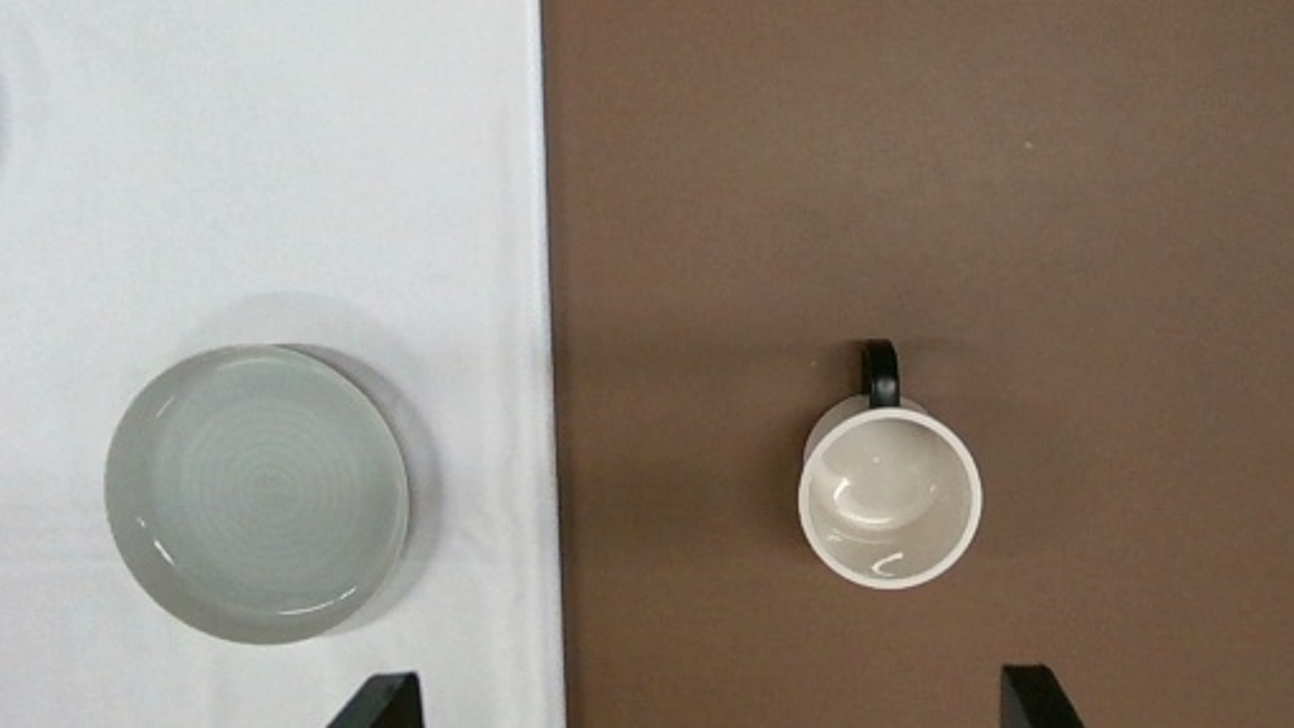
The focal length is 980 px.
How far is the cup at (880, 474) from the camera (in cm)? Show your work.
Actual size ~ 9.6 cm
Opposite edges: (805, 529), (944, 428)
Apparent size = sqrt((944 - 805)**2 + (529 - 428)**2) = 172 px
Distance = focal length * actual size / apparent size = 980 * 9.6 / 172 = 54.7 cm
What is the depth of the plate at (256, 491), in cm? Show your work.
Actual size ~ 18.4 cm
Opposite edges: (107, 495), (408, 495)
Apparent size = 408 - 107 = 301 px
Distance = focal length * actual size / apparent size = 980 * 18.4 / 301 = 59.9 cm
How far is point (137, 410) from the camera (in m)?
0.582
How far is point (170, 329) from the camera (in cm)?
58.7
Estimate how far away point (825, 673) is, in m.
0.600
